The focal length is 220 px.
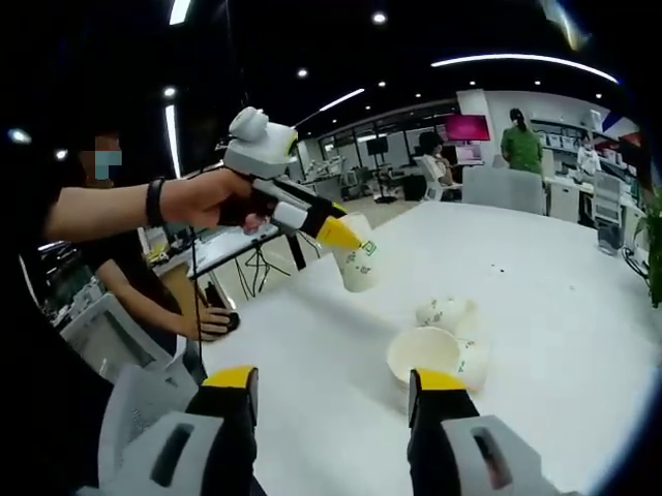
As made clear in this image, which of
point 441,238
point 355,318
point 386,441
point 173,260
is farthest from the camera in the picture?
point 173,260

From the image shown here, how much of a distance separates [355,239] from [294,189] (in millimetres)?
109

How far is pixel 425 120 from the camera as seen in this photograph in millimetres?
3942

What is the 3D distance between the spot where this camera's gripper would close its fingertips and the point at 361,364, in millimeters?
206

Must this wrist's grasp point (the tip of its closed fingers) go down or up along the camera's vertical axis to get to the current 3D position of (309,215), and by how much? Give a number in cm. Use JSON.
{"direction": "up", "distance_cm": 10.7}

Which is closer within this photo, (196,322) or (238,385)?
(238,385)

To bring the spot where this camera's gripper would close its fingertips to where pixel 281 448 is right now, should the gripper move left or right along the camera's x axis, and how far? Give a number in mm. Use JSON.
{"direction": "left", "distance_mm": 75}

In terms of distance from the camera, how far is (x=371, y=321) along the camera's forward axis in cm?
38.8

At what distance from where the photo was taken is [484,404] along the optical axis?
0.18m

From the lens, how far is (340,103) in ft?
12.56

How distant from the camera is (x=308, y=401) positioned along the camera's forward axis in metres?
0.26

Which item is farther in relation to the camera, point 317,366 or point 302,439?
point 317,366

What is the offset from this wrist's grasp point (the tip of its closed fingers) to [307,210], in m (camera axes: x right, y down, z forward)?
(-0.036, -0.113, 0.090)

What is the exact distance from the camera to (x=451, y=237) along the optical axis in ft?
2.05

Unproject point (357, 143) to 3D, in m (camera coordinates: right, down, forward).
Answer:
(0.655, -3.200, 4.974)

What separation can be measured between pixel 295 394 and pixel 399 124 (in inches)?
225.13

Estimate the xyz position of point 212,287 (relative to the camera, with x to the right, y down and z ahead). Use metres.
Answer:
(-1.092, 0.198, 1.771)

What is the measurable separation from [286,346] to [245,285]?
80.89 inches

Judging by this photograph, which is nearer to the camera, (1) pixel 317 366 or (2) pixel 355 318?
(1) pixel 317 366

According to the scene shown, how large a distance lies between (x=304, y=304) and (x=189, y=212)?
13.21 inches

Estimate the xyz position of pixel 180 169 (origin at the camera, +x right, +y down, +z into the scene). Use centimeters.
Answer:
(-367.7, -234.0, 395.0)

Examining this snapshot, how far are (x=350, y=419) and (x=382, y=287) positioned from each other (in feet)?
1.00

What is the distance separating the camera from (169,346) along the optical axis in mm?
567

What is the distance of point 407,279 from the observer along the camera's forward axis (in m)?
0.48

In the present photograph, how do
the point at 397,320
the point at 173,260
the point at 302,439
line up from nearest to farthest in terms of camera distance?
the point at 302,439 < the point at 397,320 < the point at 173,260

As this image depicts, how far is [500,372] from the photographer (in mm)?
210

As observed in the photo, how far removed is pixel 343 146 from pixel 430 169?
13.547 ft
